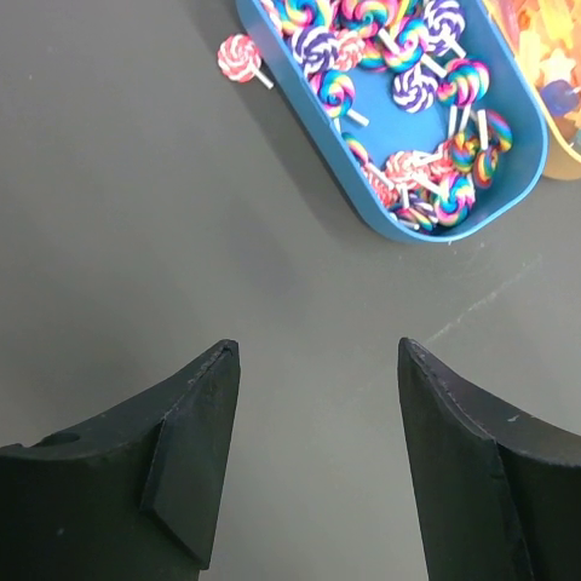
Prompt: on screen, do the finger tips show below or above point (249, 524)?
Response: above

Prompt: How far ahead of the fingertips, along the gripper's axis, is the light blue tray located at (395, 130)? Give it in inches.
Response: 6.3

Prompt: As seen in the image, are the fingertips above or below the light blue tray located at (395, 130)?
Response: below

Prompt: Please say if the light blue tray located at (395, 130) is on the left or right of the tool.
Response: right

